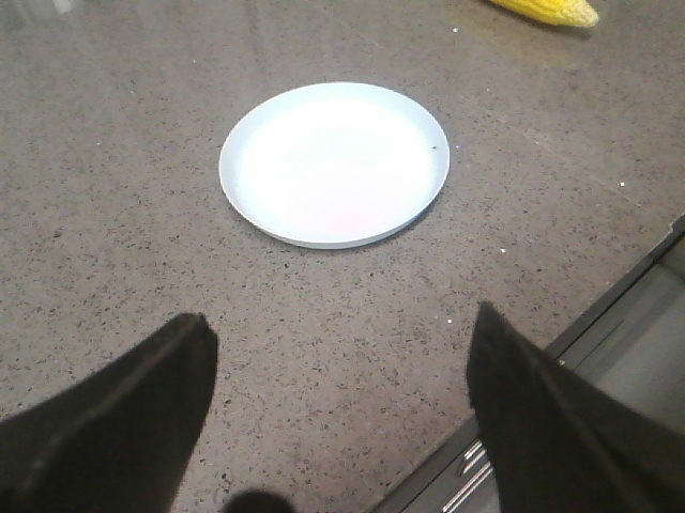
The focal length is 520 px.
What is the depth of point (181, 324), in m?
0.102
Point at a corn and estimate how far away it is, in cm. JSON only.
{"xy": [576, 18], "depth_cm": 51.8}
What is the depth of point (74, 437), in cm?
6.9
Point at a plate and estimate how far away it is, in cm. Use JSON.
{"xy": [332, 166], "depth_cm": 43.4}
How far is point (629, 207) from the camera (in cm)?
39.4
